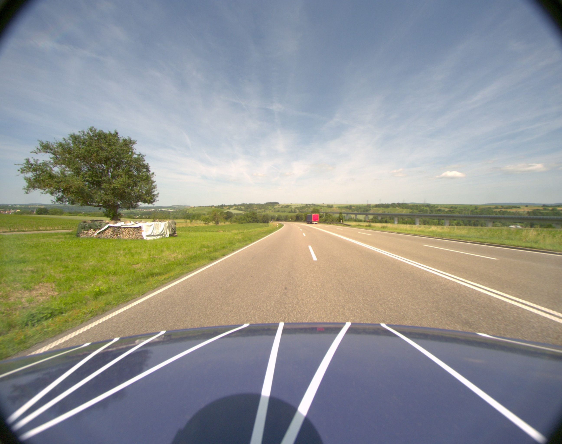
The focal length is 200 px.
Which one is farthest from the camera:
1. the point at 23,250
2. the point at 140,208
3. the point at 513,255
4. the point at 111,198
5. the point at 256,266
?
the point at 140,208

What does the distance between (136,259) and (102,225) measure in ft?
45.4

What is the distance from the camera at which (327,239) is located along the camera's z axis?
54.2 ft

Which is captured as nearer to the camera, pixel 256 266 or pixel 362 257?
pixel 256 266

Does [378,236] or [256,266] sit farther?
[378,236]

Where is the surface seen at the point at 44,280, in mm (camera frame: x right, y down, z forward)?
(-7119, 1693, 5926)

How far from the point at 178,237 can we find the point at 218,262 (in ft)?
47.4

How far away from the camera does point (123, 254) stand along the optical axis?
10643mm

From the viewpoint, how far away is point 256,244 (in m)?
14.4

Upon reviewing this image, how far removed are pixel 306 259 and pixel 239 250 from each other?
15.9 ft

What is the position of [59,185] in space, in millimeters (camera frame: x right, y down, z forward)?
(-19986, -3454, 17731)

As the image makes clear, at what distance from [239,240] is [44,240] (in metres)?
16.4

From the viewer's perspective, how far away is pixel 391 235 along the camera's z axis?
19.5 meters

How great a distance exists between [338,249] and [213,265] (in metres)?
6.54

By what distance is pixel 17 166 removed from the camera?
16.8 m

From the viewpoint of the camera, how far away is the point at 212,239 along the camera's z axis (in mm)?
17647

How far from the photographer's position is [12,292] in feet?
16.8

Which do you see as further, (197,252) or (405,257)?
(197,252)

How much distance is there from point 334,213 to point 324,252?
6873 cm

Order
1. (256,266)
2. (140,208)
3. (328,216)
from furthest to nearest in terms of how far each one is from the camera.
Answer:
(328,216), (140,208), (256,266)

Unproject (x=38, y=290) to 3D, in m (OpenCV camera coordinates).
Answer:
(-6.63, 1.80, 5.38)

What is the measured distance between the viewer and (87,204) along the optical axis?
21863 millimetres

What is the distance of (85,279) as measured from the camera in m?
6.20
